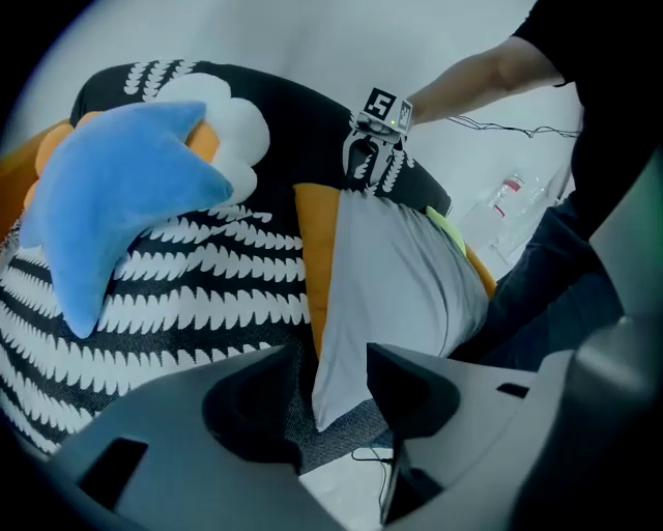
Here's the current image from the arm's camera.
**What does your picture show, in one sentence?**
It shows colourful cushions on a black-and-white patterned cover, with a person's arm reaching in holding a device and my gripper jaws in the foreground.

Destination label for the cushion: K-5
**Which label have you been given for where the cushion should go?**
The label is K-5.

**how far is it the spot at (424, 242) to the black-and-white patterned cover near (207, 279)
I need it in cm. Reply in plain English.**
They're about 33.1 centimetres apart.

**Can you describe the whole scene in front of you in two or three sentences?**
My gripper's dark jaws are at the bottom of the view, facing a seat or sofa with a black-and-white patterned cover. A blue crescent-shaped cushion, a white flower-shaped piece and a grey and orange cushion rest on it. Someone in dark clothes is on the right, with an arm reaching towards a device with a black-and-white marker on it, and a clear bottle lies on the pale floor.

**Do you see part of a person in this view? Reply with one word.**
Yes

